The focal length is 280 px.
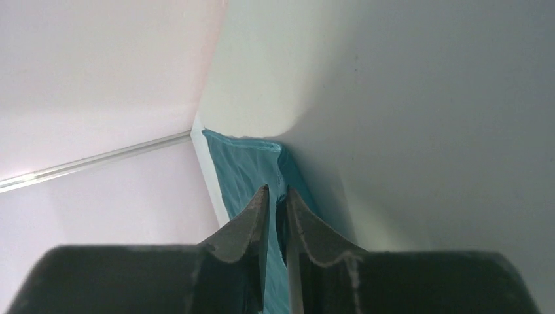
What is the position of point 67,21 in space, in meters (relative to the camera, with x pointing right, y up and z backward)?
(-0.152, 0.097, -0.199)

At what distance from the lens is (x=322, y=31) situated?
0.385 feet

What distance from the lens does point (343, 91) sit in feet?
0.383

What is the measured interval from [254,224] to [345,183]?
6.0 cm

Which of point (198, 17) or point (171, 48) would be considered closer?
point (198, 17)

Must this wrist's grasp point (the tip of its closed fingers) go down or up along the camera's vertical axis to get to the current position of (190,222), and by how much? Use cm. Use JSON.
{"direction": "down", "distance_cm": 21.4}

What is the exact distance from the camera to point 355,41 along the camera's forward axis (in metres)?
0.102

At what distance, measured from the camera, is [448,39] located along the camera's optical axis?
0.070m

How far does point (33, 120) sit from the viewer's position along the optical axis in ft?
1.270

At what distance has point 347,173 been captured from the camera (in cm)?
13.1

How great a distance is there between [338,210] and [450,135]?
8.3 cm

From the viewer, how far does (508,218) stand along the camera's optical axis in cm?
7.0

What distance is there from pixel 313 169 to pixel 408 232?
0.222ft

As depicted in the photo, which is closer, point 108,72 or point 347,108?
point 347,108

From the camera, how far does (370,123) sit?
107 millimetres

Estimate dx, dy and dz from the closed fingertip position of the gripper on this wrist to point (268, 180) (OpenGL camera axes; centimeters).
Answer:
(-0.8, -0.3, -9.0)

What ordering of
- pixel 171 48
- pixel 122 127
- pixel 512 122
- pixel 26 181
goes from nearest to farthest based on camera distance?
pixel 512 122 < pixel 171 48 < pixel 122 127 < pixel 26 181

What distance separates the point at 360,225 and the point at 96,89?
356mm

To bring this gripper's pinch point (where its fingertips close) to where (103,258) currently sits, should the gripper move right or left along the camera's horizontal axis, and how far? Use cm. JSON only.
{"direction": "left", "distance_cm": 1.9}

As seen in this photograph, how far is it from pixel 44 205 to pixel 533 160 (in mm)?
1103

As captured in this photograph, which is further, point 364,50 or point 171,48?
point 171,48

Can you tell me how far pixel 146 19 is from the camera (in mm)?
225

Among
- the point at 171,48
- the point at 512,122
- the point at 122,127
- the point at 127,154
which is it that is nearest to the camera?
the point at 512,122

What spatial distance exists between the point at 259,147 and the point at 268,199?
0.123 m

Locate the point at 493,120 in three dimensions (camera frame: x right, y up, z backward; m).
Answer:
(0.051, 0.009, -0.066)

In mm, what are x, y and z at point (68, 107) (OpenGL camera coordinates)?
(-289, 68, -381)

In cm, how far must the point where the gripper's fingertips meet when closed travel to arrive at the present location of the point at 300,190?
3.0
